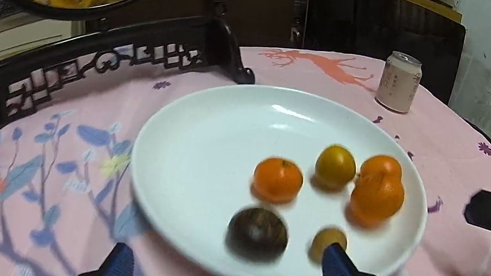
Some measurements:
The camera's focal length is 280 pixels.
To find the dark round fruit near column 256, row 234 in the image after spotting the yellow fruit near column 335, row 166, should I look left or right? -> Left
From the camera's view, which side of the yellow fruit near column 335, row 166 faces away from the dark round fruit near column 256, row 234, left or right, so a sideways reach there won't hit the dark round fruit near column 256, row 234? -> Right
